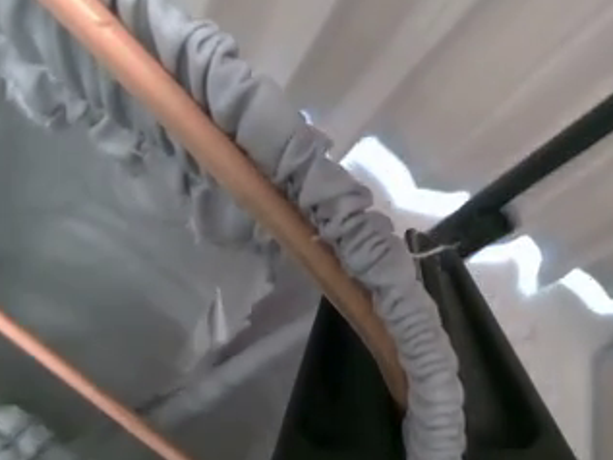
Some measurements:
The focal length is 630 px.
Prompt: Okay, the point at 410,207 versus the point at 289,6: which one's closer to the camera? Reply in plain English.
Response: Pretty sure it's the point at 289,6.

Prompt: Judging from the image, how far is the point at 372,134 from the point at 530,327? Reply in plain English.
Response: Just about 0.62 m.

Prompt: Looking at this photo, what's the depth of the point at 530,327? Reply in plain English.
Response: Its depth is about 1.49 m.

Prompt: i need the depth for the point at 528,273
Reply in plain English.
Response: The point at 528,273 sits about 1.55 m away.

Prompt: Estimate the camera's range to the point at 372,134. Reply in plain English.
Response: The camera is 1.35 m from the point at 372,134.

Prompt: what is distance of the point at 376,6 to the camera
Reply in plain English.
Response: 1.11 m, roughly.

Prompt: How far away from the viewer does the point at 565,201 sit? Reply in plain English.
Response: Approximately 1.34 m.

